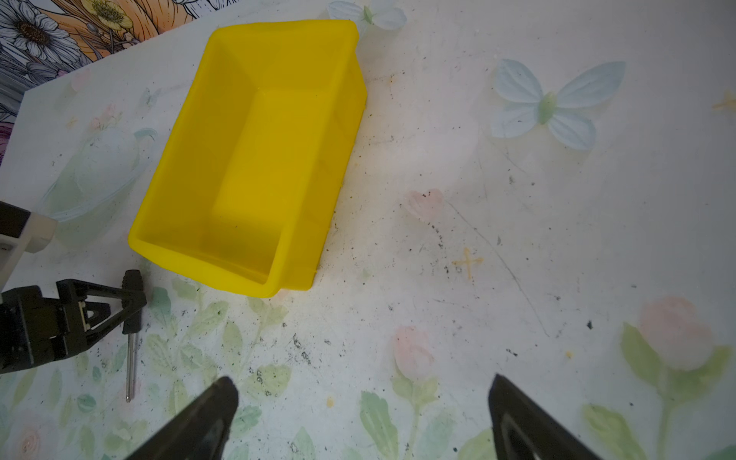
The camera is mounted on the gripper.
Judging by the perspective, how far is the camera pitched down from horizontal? 68°
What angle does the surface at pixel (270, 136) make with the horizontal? 1°
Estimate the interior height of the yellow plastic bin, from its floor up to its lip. 7 cm
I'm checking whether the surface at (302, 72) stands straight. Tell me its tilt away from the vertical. 3°
